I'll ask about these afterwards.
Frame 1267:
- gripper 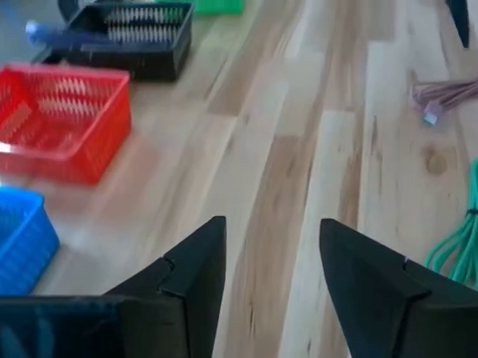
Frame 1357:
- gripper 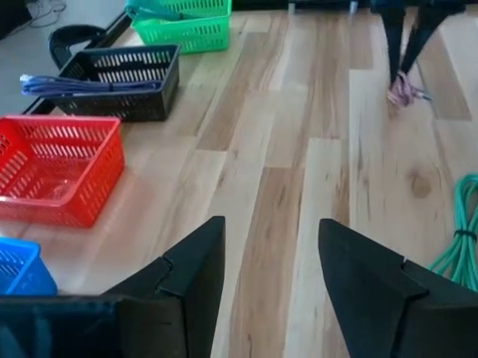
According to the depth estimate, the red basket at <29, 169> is 38.0 centimeters from the camera.
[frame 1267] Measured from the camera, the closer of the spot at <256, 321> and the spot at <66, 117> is the spot at <256, 321>.
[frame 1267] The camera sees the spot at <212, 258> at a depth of 7.9 centimeters.
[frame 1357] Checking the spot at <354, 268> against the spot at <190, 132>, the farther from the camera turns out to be the spot at <190, 132>.
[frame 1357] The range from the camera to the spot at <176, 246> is 8.1 centimeters.
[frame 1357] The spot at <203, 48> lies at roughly 51.8 centimeters from the camera.
